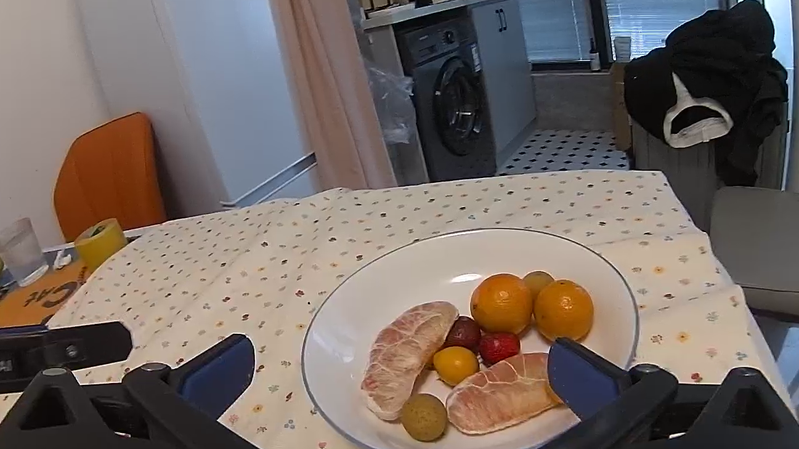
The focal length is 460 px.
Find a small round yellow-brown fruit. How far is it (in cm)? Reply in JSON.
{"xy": [424, 416], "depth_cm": 23.1}
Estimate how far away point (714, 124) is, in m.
0.871
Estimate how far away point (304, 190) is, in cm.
132.4
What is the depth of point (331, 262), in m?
0.445
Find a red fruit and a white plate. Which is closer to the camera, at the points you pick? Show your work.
Red fruit: at (496, 346), depth ≈ 26.5 cm
White plate: at (438, 268), depth ≈ 35.3 cm
Compare the depths: 26.5 < 35.3
Closer: red fruit
